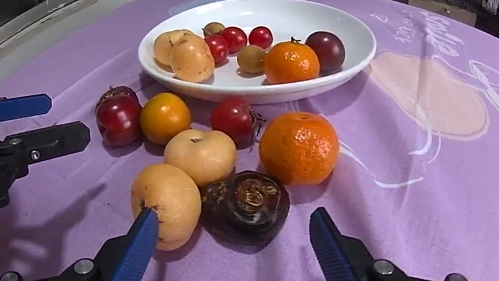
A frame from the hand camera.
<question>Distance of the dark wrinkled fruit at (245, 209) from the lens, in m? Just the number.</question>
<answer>0.139</answer>
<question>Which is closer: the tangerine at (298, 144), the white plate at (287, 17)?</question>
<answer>tangerine</answer>
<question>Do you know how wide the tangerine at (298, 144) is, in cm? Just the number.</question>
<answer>4.8</answer>
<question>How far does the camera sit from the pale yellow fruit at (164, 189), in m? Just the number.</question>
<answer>0.131</answer>
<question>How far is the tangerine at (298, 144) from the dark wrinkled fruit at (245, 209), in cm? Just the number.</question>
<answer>4.6</answer>
